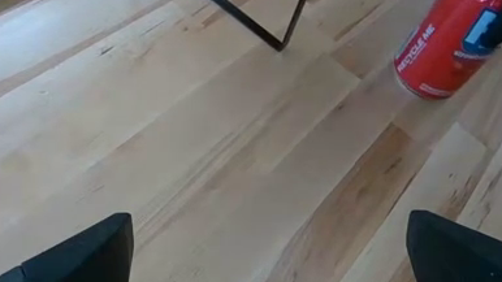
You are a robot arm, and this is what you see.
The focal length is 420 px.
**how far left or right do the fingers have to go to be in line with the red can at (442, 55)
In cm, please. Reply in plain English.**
Centering the tool tip on the red can at (442, 55) calls for a sideways translation of 16.2 cm right.

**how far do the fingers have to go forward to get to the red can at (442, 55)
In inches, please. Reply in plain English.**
Along where the gripper points, the separation between its tips and the red can at (442, 55) is 10.2 in.

